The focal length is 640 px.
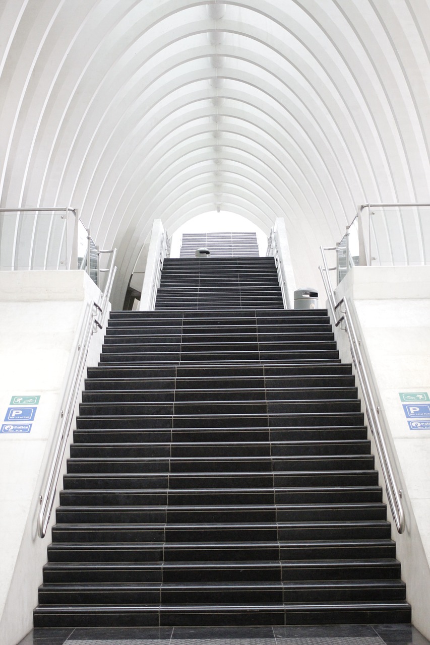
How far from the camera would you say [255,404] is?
8477mm

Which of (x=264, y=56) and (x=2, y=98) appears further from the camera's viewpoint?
(x=264, y=56)

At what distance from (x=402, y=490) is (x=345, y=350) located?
3442 mm

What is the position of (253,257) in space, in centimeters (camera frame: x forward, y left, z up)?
(1842, -111, 186)

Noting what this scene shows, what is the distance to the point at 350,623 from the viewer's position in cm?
571

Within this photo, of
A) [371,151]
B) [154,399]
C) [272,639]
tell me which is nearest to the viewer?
[272,639]

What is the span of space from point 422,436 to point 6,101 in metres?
11.6

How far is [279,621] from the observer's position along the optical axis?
5770 mm

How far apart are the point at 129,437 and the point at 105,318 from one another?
345 cm

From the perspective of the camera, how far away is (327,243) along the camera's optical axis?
2647cm

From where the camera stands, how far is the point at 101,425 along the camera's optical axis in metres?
8.21

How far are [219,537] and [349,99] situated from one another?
49.5 feet

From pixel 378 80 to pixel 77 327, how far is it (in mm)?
12776

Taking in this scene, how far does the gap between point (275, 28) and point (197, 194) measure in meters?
18.0

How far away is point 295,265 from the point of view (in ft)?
118

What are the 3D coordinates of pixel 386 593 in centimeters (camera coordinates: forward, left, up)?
(597, -160, -253)

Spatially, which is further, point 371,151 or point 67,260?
point 371,151

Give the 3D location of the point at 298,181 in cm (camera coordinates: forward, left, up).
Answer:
(2755, -359, 607)

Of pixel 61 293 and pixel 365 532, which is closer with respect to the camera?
pixel 365 532

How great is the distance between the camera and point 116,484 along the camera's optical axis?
7254mm

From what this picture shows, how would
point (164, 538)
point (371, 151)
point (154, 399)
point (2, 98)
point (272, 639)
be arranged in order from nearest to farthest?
point (272, 639), point (164, 538), point (154, 399), point (2, 98), point (371, 151)

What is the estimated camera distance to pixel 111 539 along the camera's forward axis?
663 centimetres

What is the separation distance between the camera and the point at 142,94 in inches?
894
